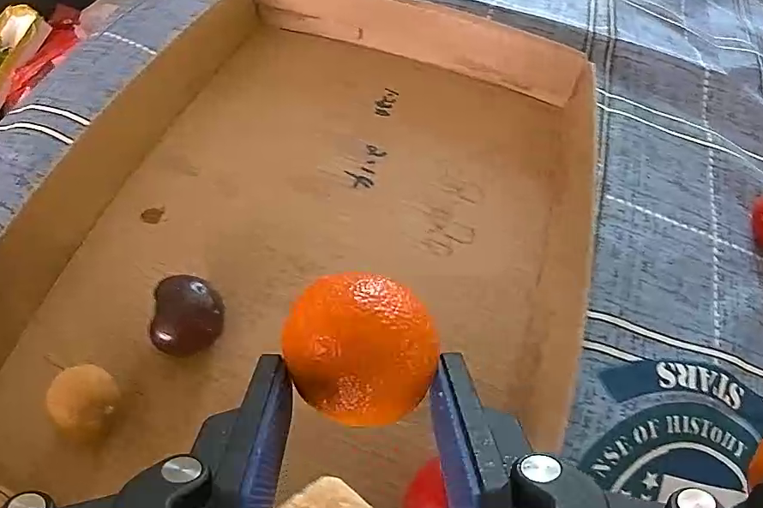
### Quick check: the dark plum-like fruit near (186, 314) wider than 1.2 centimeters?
Yes.

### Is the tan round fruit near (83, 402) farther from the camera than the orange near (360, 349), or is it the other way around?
tan round fruit

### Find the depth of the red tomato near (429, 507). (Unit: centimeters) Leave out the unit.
14.1

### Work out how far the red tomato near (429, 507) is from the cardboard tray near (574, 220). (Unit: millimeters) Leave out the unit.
129

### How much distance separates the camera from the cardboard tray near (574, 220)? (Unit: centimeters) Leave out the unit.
20.7

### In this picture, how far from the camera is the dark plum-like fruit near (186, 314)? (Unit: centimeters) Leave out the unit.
17.6

